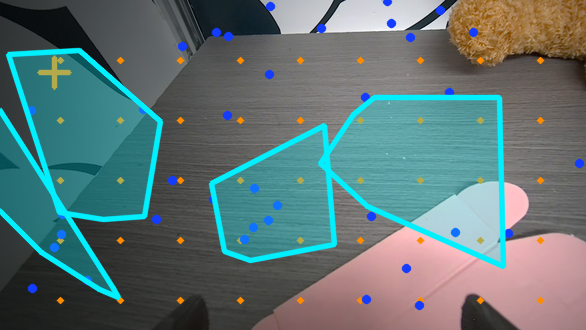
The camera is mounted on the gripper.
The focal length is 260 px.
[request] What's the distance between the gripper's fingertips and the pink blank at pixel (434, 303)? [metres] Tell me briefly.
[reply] The pink blank at pixel (434, 303) sits 0.092 m from the gripper's fingertips.
